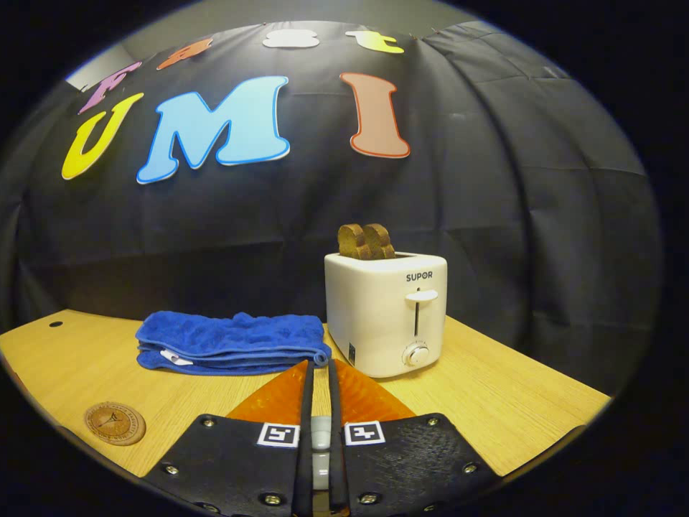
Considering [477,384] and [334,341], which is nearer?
[477,384]

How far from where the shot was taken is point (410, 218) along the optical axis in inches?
20.08

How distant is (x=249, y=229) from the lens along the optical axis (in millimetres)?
409

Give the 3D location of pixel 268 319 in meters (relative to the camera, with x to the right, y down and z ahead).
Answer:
(-0.135, 0.123, 0.392)

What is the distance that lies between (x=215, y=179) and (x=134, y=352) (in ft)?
1.278

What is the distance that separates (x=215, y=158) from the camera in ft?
1.219

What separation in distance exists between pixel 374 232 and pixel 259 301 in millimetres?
266

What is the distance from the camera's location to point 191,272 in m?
0.390

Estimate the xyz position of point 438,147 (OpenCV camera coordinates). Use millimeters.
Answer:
(254, -329, 521)

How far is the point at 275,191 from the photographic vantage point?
0.414 metres

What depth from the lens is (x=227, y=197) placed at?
1.279 ft

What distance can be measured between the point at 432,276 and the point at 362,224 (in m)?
0.267

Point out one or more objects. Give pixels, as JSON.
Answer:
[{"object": "round brown coaster", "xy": [115, 422]}]

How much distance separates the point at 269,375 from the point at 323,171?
411mm

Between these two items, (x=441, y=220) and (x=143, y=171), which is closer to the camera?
(x=143, y=171)

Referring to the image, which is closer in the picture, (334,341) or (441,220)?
(334,341)

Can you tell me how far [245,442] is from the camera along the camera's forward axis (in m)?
0.046

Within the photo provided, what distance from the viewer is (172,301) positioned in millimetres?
387
